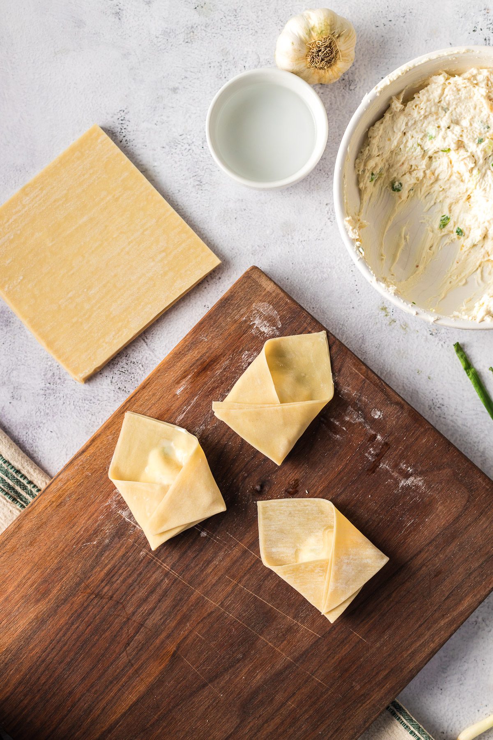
(1) Estimate the real-world distance between the small white bowl at (251, 89) and the wonton wrapper at (162, 478). Tell me briefly.
Solution: Best guess: 0.219m.
(2) Planning a pinch grasp: is the wonton wrapper at (162, 478) narrower than the 0.1m finger gap?
Solution: yes
(3) Could a parallel gripper set to 0.1m close around the garlic bulb at (316, 46)?
Solution: yes
(4) Hey, how wide's the small white bowl at (251, 89)? Tell me briefly.
Solution: Something like 0.065m.
(5) Check whether the width of the bowl of water at (266, 128) is under 0.1m.
Solution: yes
